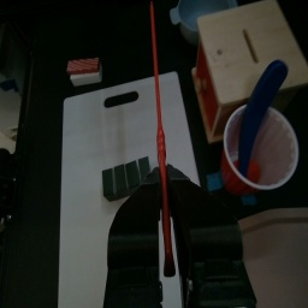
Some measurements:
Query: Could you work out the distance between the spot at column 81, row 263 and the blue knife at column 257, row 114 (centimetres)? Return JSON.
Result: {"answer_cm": 34.7}
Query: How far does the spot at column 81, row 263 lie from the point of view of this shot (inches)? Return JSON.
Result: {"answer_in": 13.2}
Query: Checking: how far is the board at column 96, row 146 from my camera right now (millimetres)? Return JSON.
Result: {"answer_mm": 408}
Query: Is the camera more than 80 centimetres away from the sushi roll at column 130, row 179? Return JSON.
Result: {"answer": false}
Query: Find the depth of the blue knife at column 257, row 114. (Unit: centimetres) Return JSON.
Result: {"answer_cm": 27.4}
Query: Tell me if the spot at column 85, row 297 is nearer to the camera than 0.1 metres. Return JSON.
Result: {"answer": false}
